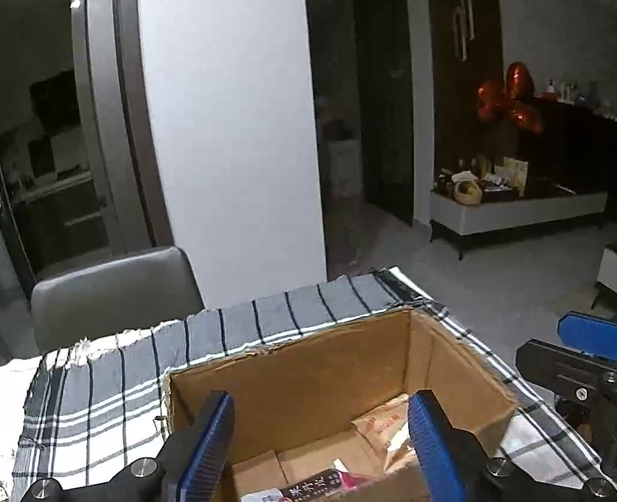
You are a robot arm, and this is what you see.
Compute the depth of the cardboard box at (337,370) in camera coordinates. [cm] 33 cm
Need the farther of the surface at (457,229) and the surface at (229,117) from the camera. the surface at (457,229)
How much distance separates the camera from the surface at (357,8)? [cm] 289 cm
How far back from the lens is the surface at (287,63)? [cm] 122 cm
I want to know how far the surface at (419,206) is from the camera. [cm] 278 cm
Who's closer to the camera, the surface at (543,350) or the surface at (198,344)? the surface at (543,350)
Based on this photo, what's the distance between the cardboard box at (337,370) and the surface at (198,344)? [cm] 31 cm
